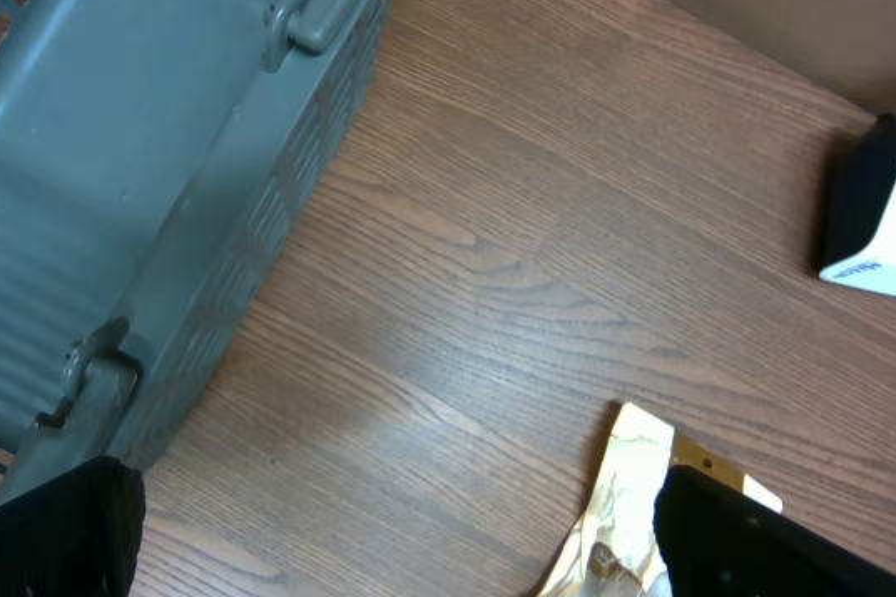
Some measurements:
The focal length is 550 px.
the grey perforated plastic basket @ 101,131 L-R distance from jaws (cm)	21.9 left
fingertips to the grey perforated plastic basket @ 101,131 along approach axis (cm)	34.2
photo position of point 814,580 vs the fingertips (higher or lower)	lower
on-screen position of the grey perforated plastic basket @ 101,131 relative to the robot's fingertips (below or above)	above
